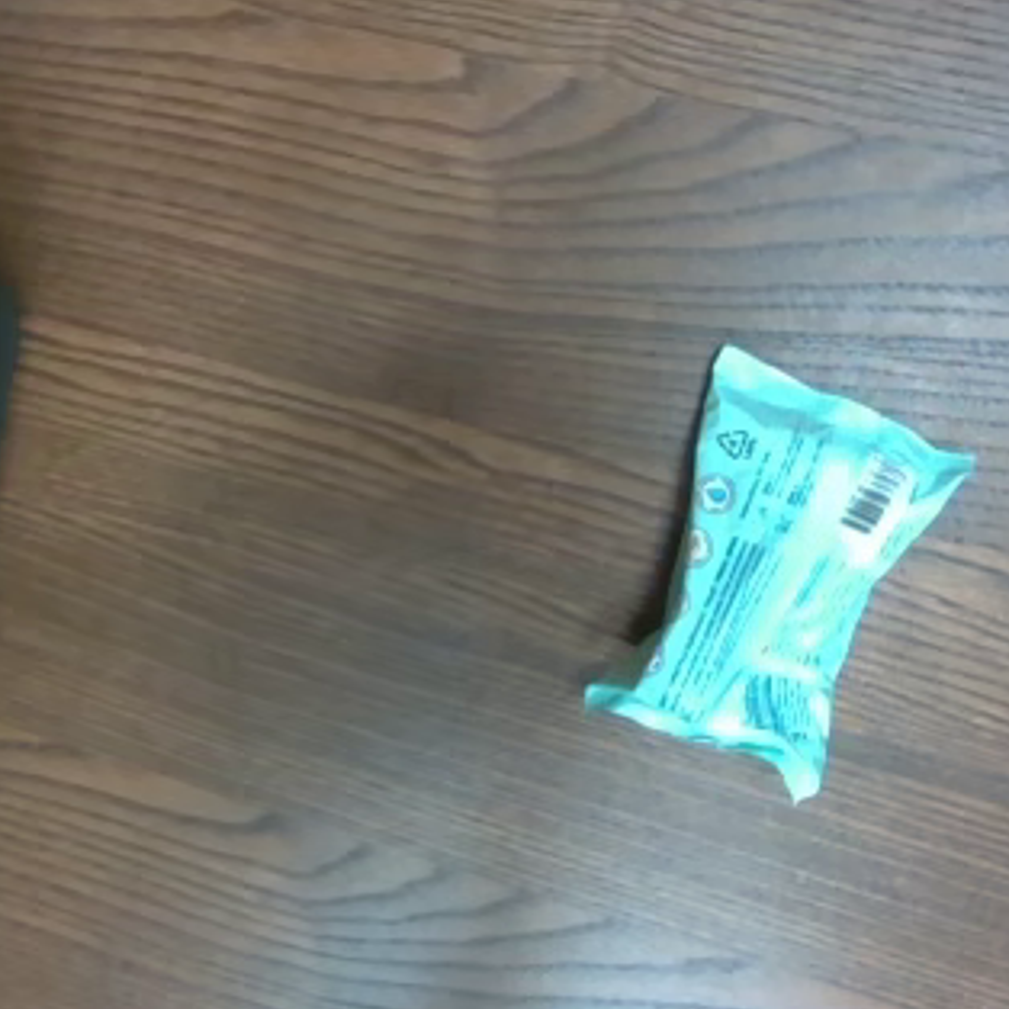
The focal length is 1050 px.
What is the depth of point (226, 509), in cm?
39.1
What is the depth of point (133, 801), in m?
0.413
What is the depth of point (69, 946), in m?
0.428
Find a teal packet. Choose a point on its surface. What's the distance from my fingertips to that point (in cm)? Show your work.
Where the fingertips would meet: at (444, 878), depth ~ 9.5 cm
Teal packet: at (824, 486), depth ~ 32.7 cm
Forward = object depth - fingertip depth = 32.7 - 9.5 = 23.2 cm
Right of the fingertips ~ 11.7 cm
Down from the fingertips ~ -4.1 cm
Straight-line distance = sqrt(forward**2 + right**2 + down**2) = sqrt(23.2**2 + 11.7**2 + (-4.1)**2) = 26.3 cm
